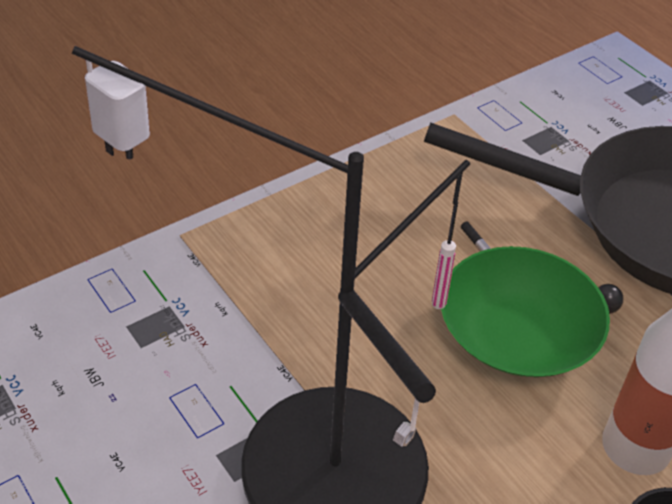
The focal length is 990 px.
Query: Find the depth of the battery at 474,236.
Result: Roughly 40.1 inches
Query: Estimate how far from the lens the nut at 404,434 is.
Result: Roughly 23.2 inches
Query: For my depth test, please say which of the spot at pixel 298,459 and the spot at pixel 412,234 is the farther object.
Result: The spot at pixel 412,234
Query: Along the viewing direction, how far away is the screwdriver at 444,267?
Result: Roughly 30.9 inches
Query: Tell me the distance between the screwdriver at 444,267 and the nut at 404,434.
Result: Roughly 8.7 inches
